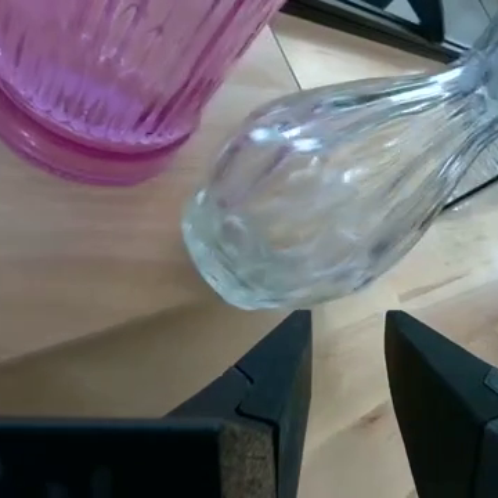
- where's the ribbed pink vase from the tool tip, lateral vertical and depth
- You'd move 67 millimeters to the left, 60 millimeters up and 27 millimeters forward.
